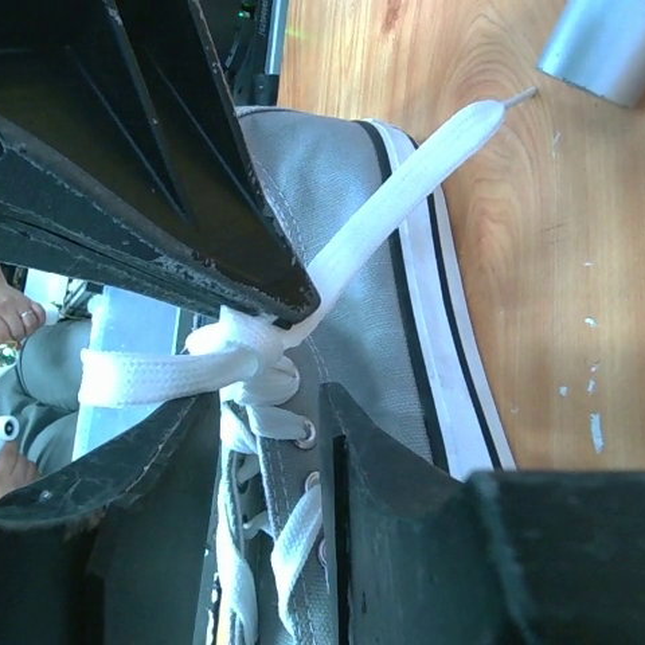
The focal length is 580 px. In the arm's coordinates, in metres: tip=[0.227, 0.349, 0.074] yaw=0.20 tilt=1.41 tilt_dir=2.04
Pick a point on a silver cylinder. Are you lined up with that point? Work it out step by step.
Silver cylinder: at (613, 40)
Going straight down, the gripper lands at: (266, 389)
Offset right in the image ≈ 0.084 m
Offset up in the image ≈ 0.064 m
Image right, in the arm's axes = (cos(yaw), sin(yaw)) = (cos(0.20), sin(0.20)) = (0.980, 0.199)
Image up, in the arm's axes = (-sin(yaw), cos(yaw)) = (-0.199, 0.980)
Move = offset right × image right + offset up × image up = 0.084 × (0.980, 0.199) + 0.064 × (-0.199, 0.980) = (0.070, 0.079) m
Target = tip + move = (0.227, 0.349) + (0.070, 0.079) = (0.297, 0.428) m
Length of the move = √(0.070² + 0.079²) = 0.106 m
Lined up (within 0.02 m)? 0.106 ≥ 0.02, so no
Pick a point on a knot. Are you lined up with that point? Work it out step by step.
Knot: at (243, 350)
Going straight down, the gripper lands at: (266, 389)
Offset right in the image ≈ 0.013 m (measured in the arm's xy plane; from this camera angle, the point appears left of the landing spot)
Offset up in the image ≈ 0.004 m
Image right, in the arm's axes = (cos(yaw), sin(yaw)) = (cos(0.20), sin(0.20)) = (0.980, 0.199)
Image up, in the arm's axes = (-sin(yaw), cos(yaw)) = (-0.199, 0.980)
Move = offset right × image right + offset up × image up = 0.013 × (0.980, 0.199) + 0.004 × (-0.199, 0.980) = (0.012, 0.007) m
Target = tip + move = (0.227, 0.349) + (0.012, 0.007) = (0.239, 0.356) m
Length of the move = √(0.012² + 0.007²) = 0.014 m
Lined up (within 0.02 m)? 0.014 < 0.02, so yes
